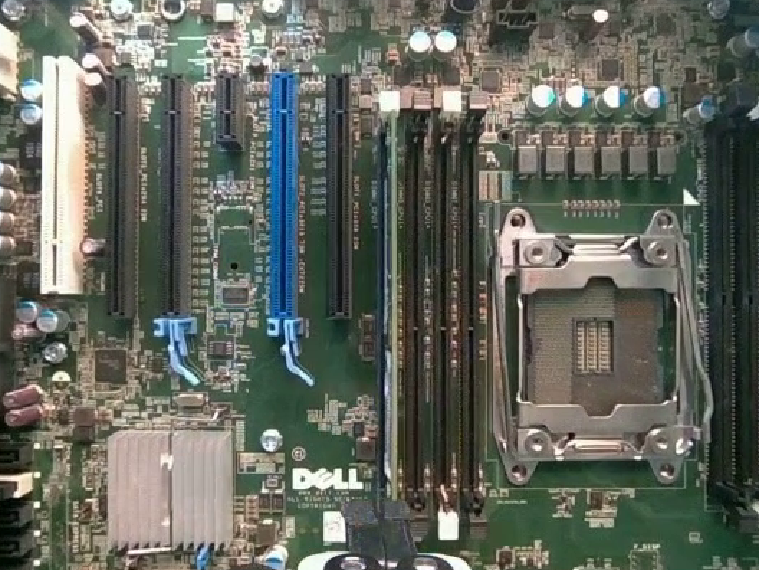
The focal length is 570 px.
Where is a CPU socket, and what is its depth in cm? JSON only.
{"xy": [597, 353], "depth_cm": 21.4}
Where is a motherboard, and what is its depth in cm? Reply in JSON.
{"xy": [430, 233], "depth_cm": 21.3}
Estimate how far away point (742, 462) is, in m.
0.209
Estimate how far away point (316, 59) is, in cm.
21.7
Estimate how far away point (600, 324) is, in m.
0.212
